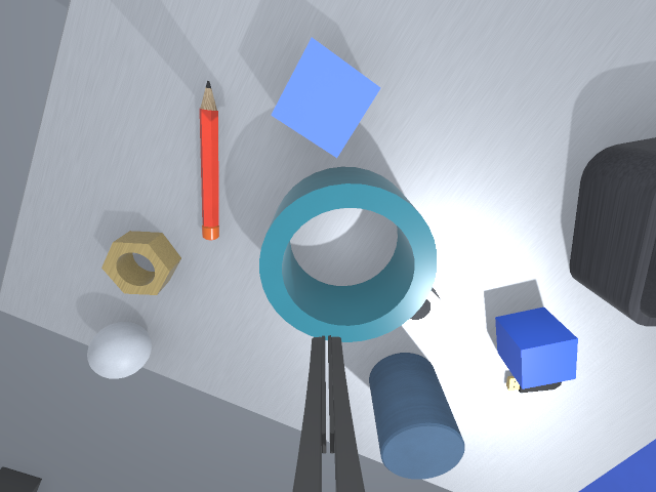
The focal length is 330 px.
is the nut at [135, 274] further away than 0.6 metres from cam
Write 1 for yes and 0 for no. 0
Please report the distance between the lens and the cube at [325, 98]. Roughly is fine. 0.16 metres
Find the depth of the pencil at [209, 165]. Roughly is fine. 0.20 metres
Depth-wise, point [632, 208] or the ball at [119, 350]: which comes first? point [632, 208]
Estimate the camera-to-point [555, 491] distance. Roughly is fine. 0.35 metres
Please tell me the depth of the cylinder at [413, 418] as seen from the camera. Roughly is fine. 0.22 metres
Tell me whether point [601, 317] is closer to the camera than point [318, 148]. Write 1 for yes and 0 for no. 0
